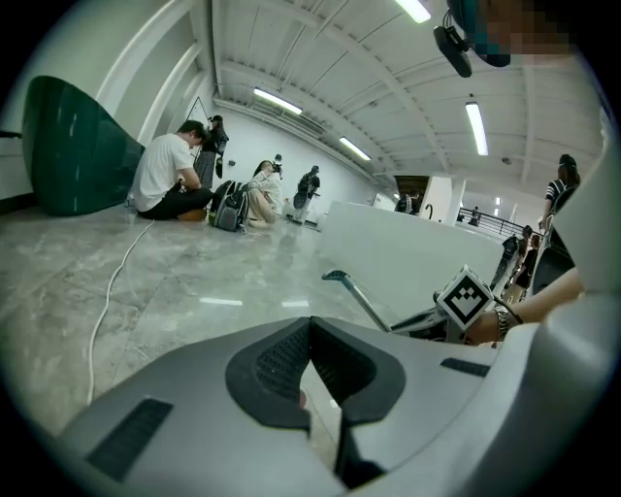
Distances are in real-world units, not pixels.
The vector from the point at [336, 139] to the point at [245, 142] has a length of 2.6m.
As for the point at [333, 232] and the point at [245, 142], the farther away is the point at [245, 142].
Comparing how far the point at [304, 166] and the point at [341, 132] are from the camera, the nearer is the point at [341, 132].
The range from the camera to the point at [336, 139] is 3.9m.
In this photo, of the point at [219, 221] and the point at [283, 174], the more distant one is the point at [283, 174].
